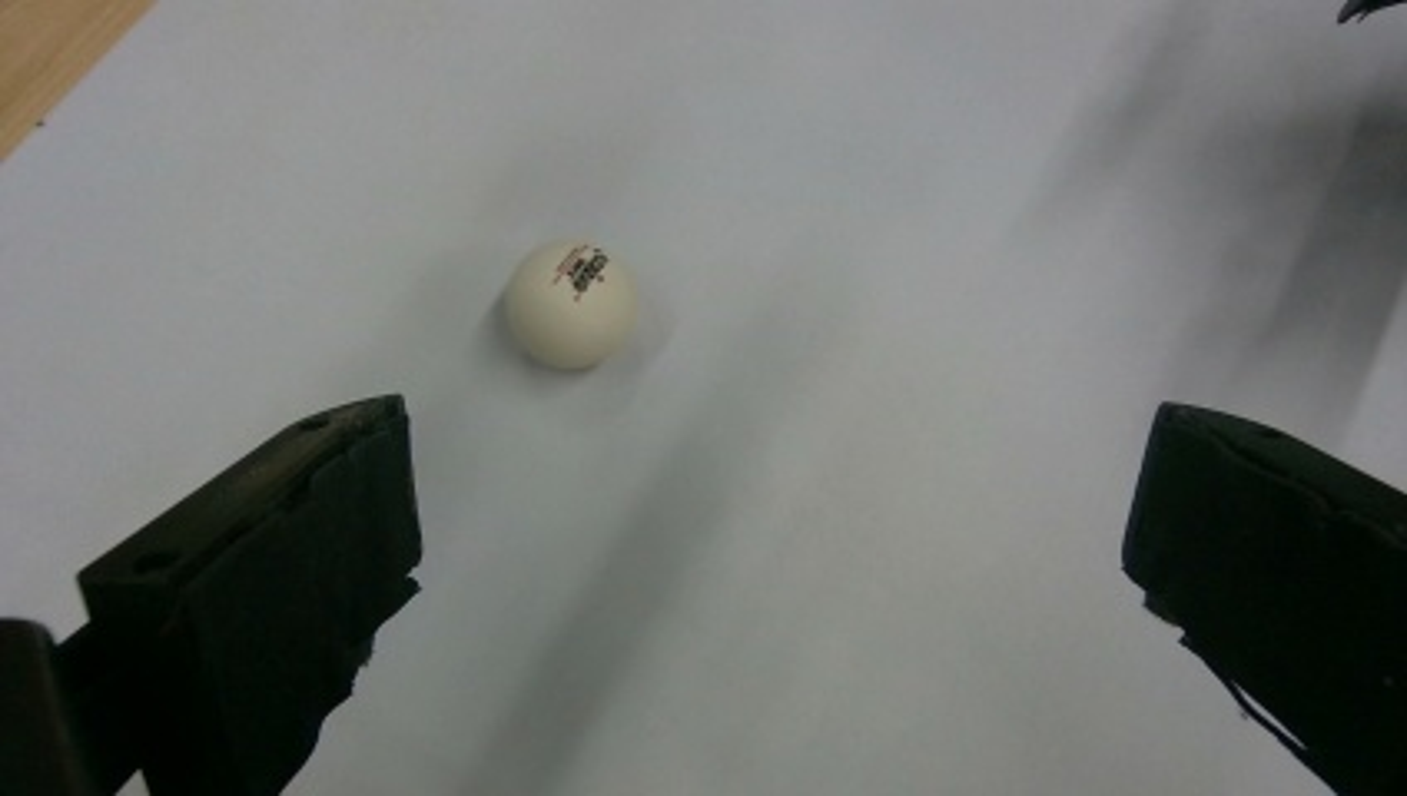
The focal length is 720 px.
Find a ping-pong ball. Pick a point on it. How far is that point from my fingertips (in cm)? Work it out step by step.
Where the fingertips would meet: pixel (765, 446), depth ≈ 11.4 cm
Ping-pong ball: pixel (569, 296), depth ≈ 20.8 cm
Forward = object depth - fingertip depth = 20.8 - 11.4 = 9.4 cm
Right of the fingertips ≈ -4.8 cm
Down from the fingertips ≈ -3.7 cm
Total distance = √(forward² + right² + down²) = √(9.4² + (-4.8)² + (-3.7)²) = 11.2 cm
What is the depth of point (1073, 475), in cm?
24.3
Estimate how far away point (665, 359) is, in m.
0.24
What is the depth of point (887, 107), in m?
0.27
